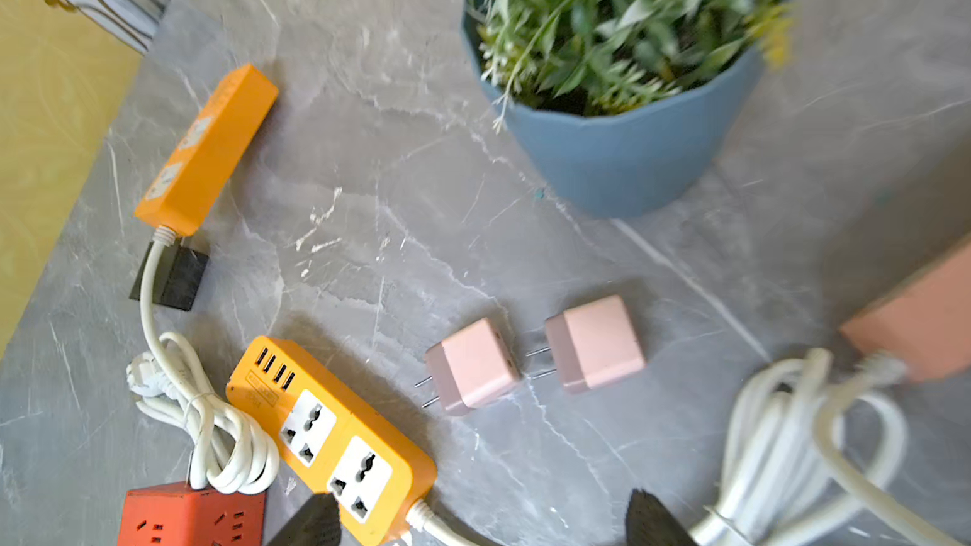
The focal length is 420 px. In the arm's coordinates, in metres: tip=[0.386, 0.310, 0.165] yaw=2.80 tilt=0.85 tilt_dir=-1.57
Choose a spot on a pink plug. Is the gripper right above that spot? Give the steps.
Pink plug: at (472, 372)
Spot straight below the gripper: (576, 463)
Error right in the image: about -0.052 m
Error up in the image: about 0.046 m
Image right, in the arm's axes = (cos(yaw), sin(yaw)) = (cos(2.80), sin(2.80)) = (-0.942, 0.335)
Image up, in the arm's axes = (-sin(yaw), cos(yaw)) = (-0.335, -0.942)
Move = error right * image right + error up * image up = -0.052 * (-0.942, 0.335) + 0.046 * (-0.335, -0.942) = (0.034, -0.061) m
Target = tip + move = (0.386, 0.310) + (0.034, -0.061) = (0.420, 0.249) m
Length of the move = sqrt(0.034^2 + (-0.061)^2) = 0.070 m
Lined up (within 0.02 m)? 0.070 >= 0.02, so no
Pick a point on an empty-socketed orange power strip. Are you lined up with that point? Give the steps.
Empty-socketed orange power strip: at (330, 437)
Spot straight below the gripper: (576, 463)
Error right in the image: about -0.145 m
Error up in the image: about 0.011 m
Image right, in the arm's axes = (cos(yaw), sin(yaw)) = (cos(2.80), sin(2.80)) = (-0.942, 0.335)
Image up, in the arm's axes = (-sin(yaw), cos(yaw)) = (-0.335, -0.942)
Move = error right * image right + error up * image up = -0.145 * (-0.942, 0.335) + 0.011 * (-0.335, -0.942) = (0.133, -0.059) m
Target = tip + move = (0.386, 0.310) + (0.133, -0.059) = (0.519, 0.251) m
Length of the move = sqrt(0.133^2 + (-0.059)^2) = 0.145 m
Lined up (within 0.02 m)? 0.145 >= 0.02, so no
